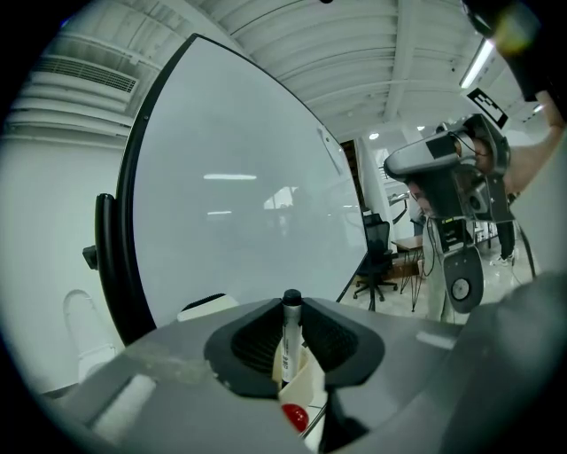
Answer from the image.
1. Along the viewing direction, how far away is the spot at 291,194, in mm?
323 mm
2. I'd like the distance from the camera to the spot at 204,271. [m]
0.141 m
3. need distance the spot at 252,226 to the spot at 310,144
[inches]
18.4 in
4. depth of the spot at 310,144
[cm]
49.2 cm
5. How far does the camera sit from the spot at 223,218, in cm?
17.7 cm
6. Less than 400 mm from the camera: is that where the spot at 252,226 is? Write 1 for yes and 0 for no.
1
